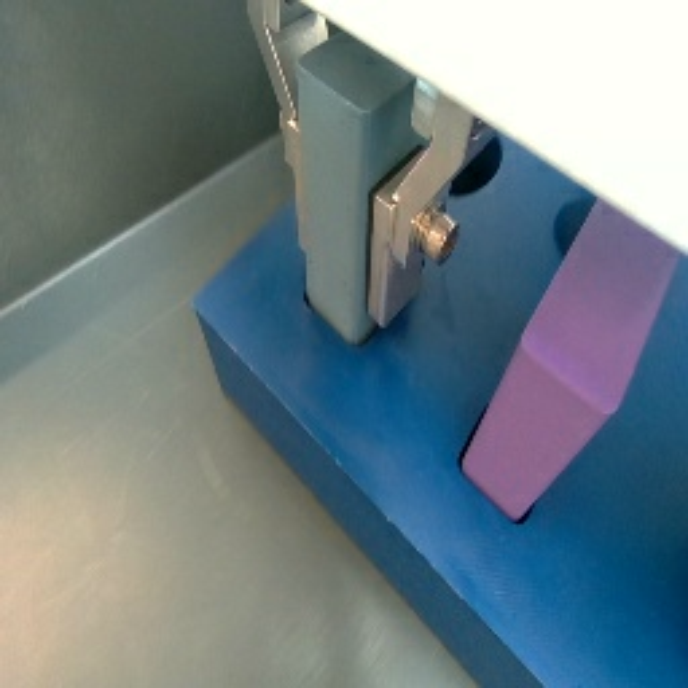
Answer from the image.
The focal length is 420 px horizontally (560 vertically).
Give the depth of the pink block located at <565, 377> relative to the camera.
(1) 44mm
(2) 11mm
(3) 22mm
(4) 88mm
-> (4)
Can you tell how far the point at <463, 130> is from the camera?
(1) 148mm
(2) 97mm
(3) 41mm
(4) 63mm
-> (2)
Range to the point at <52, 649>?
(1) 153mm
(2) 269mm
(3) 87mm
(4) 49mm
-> (1)
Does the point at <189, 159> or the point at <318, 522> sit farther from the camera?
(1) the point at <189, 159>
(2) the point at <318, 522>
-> (1)
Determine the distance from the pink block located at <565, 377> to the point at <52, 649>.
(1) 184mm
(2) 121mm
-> (1)
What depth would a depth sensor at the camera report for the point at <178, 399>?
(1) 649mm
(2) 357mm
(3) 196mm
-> (3)
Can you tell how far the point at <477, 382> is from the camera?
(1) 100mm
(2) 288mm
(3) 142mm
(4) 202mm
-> (3)
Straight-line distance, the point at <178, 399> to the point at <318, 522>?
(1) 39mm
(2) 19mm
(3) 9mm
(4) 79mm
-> (4)
